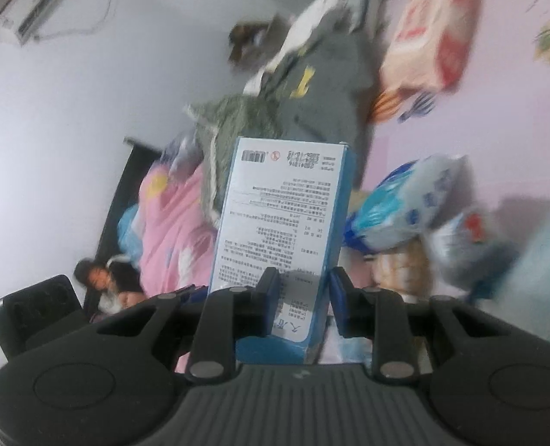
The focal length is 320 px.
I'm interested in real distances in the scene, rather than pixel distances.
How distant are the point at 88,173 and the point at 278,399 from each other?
8.901 feet

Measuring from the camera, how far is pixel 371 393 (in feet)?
0.17

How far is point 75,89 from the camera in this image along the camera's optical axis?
2.17 metres

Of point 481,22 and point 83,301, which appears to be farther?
point 83,301

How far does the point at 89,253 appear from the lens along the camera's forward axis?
7.513ft

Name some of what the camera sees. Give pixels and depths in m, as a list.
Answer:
- person (98, 277): 2.009 m
- box (280, 212): 0.144 m

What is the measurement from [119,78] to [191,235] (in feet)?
7.84

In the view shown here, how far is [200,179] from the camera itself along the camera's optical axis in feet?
2.89

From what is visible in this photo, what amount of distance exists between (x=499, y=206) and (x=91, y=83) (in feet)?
9.50

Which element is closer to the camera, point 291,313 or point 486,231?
point 291,313

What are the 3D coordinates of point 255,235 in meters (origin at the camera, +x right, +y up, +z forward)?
(-0.009, -0.006, 0.149)

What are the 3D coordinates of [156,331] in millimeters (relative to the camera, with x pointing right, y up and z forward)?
(-29, -26, 72)

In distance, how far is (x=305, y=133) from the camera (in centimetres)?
49.8

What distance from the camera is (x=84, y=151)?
224.7 cm

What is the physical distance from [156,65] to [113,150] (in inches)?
33.25

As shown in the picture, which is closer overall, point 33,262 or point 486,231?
point 486,231

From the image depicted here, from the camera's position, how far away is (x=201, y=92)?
8.855 feet

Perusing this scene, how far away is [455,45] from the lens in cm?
31.5
